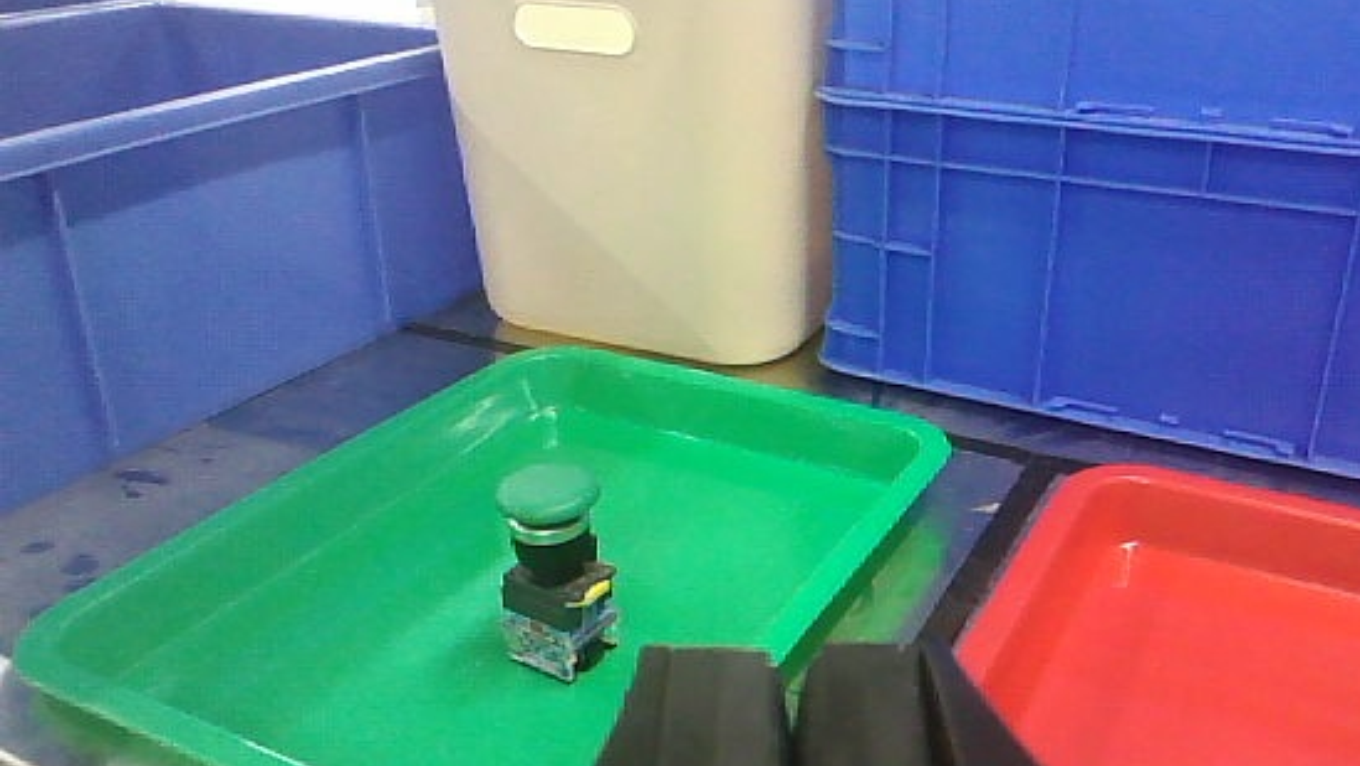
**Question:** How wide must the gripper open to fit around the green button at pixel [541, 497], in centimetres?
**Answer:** roughly 3.7 centimetres

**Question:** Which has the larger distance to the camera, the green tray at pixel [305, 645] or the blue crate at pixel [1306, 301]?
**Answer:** Probably the blue crate.

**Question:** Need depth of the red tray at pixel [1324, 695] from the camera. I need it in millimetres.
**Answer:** About 454 millimetres from the camera.

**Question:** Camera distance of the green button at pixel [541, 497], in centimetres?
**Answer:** The camera is 44.2 centimetres from the green button at pixel [541, 497].

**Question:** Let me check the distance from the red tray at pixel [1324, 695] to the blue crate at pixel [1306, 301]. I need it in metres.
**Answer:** My estimate is 0.208 metres.

